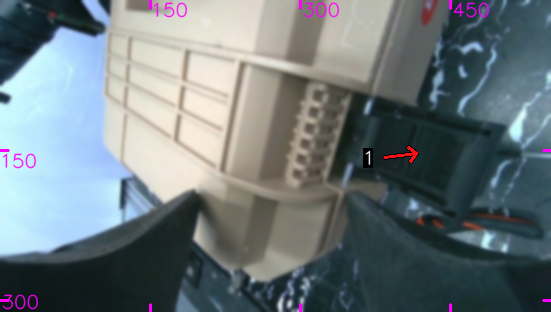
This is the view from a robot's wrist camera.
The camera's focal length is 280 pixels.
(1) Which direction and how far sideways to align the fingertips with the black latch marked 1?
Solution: From here, 6.8 cm right.
